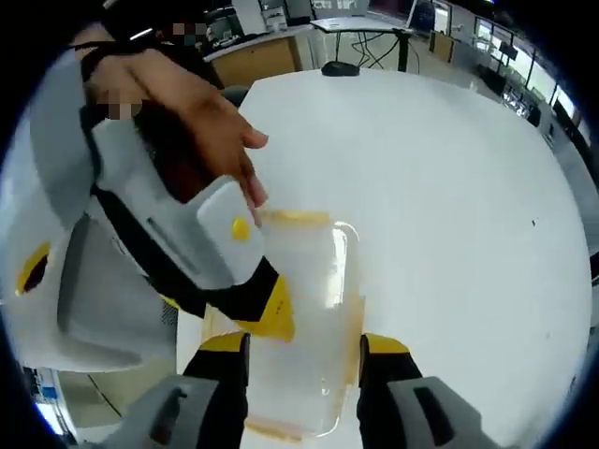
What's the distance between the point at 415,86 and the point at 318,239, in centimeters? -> 49.3 centimeters.
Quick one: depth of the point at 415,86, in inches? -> 13.1 inches.
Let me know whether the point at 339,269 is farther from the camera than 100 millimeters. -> Yes.
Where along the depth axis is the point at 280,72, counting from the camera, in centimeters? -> 131.8 centimeters.
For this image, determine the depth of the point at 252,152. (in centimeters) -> 30.3 centimeters.
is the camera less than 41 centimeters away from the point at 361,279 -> Yes.
